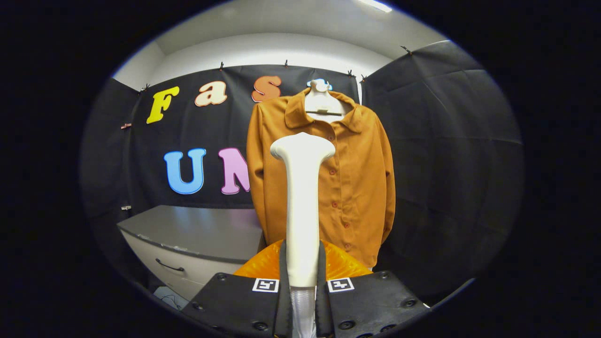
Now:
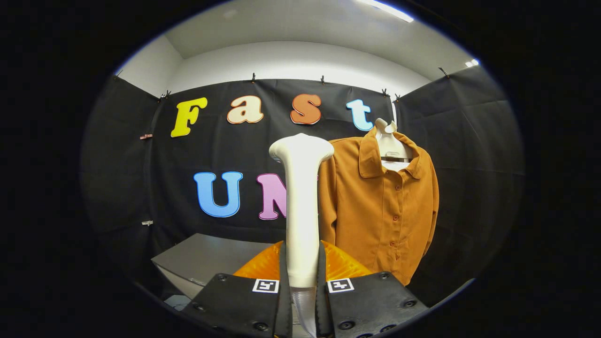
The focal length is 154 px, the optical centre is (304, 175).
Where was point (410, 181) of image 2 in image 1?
[347, 134]
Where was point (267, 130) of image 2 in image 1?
[229, 110]
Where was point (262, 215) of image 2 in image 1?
[224, 189]
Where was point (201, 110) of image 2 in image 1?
[173, 97]
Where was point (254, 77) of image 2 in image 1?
[222, 65]
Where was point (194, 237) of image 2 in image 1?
[158, 208]
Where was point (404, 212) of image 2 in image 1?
[342, 167]
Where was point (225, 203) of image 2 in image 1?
[190, 179]
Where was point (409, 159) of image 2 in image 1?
[346, 113]
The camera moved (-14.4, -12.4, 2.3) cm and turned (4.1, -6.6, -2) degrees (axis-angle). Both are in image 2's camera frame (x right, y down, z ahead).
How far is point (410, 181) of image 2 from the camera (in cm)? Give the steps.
Same point in image 1: (347, 134)
Lens distortion: too large to triangulate
Estimated depth ~ 38.6 cm
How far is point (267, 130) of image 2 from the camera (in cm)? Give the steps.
Same point in image 1: (229, 110)
Lens distortion: too large to triangulate
Estimated depth ~ 89.9 cm
